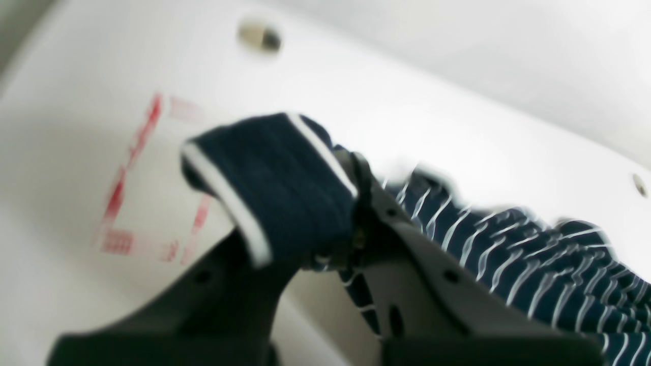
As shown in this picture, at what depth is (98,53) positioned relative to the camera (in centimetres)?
32.0

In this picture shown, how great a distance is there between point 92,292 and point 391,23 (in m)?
0.525

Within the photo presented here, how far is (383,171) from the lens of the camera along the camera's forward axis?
38.2 cm

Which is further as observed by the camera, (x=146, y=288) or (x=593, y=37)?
(x=593, y=37)

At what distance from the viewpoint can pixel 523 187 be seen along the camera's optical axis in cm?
46.4

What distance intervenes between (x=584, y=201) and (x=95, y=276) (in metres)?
0.717

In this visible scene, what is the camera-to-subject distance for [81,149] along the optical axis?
0.885ft

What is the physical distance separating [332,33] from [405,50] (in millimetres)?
135

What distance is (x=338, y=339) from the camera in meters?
0.268

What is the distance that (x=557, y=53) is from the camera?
0.472 m

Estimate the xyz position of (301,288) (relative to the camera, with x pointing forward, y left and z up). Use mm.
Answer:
(278, 29, -103)

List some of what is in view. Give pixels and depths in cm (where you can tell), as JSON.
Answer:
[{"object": "t-shirt", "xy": [274, 187]}, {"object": "red-and-white sticker", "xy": [137, 194], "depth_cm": 26.8}]

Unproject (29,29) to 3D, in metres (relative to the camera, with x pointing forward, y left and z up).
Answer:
(0.309, 0.348, 0.180)

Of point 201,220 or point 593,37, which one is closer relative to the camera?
point 201,220

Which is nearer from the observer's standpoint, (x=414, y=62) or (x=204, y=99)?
(x=204, y=99)

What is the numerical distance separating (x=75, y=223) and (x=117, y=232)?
34mm

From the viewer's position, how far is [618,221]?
0.508m

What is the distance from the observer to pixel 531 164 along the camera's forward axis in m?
0.502
